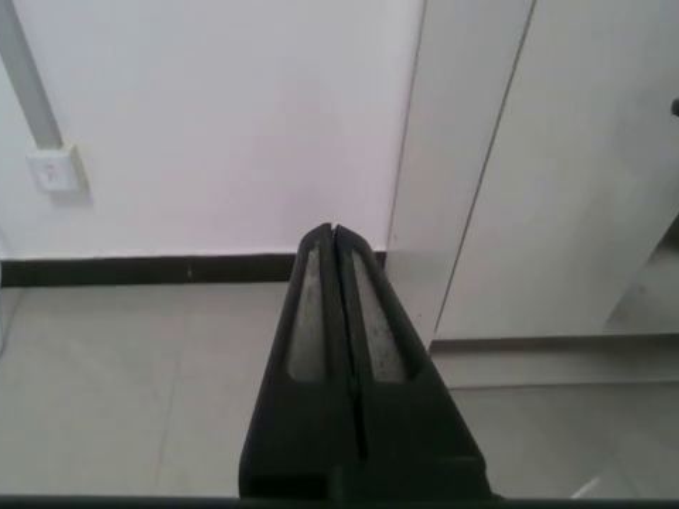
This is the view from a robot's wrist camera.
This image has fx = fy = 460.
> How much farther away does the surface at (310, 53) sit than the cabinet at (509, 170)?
13.9 centimetres.
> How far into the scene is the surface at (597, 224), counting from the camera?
50.7 centimetres.
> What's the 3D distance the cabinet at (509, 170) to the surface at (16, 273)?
74.6 centimetres.
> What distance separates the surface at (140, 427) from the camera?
59.1 centimetres.
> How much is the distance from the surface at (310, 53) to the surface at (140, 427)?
54.0 centimetres.
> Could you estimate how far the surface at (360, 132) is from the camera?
65.8 centimetres.
